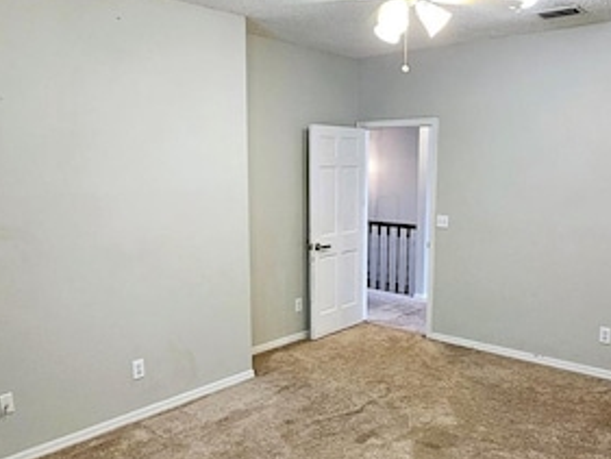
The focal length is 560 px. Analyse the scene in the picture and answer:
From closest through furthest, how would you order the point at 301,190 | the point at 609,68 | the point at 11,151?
the point at 11,151 < the point at 609,68 < the point at 301,190

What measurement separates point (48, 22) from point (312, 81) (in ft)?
8.42

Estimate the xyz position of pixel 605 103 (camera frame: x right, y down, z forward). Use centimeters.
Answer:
(230, -96, 422)

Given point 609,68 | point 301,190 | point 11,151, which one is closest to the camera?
point 11,151

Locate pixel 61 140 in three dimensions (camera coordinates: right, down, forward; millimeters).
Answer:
(-1381, -502, 3336)

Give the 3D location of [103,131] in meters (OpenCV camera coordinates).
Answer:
(-1.21, -0.58, 3.51)

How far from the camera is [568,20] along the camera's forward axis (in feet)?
13.6

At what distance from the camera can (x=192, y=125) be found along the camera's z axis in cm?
396

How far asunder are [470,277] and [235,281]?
2.20 metres

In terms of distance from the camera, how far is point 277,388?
4.25 metres

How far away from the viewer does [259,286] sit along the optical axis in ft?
16.6

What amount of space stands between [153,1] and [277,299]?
2.69 m

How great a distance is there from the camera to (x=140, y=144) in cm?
368

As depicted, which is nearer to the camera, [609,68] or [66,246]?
[66,246]

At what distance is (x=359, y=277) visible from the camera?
236 inches

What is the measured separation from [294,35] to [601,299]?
10.8 ft

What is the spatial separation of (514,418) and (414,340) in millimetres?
1776

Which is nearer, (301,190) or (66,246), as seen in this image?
(66,246)

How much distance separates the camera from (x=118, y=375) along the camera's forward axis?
3666mm

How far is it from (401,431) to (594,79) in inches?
119

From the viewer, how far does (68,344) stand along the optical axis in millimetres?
3428

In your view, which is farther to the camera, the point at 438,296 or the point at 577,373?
the point at 438,296

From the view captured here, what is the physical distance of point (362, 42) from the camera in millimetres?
4961
